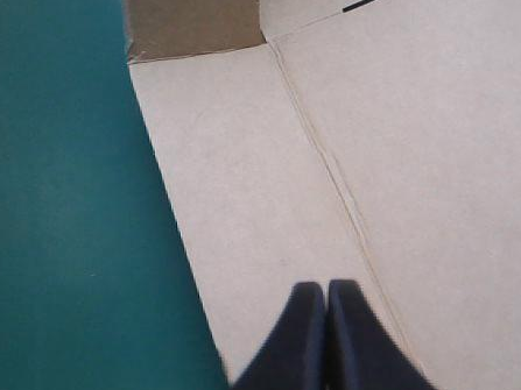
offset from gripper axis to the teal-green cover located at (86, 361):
Left: 139 mm, down: 155 mm.
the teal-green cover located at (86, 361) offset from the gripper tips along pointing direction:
183 mm.
